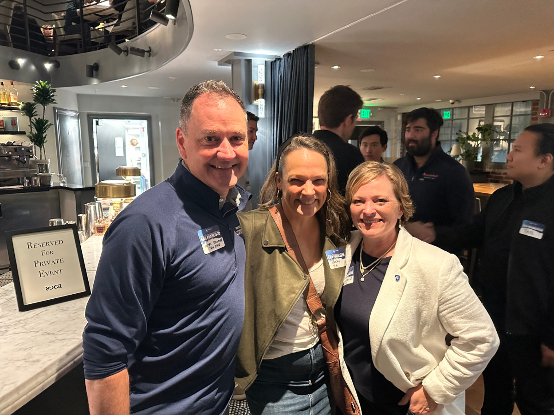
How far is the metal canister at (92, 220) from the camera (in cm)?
264.1
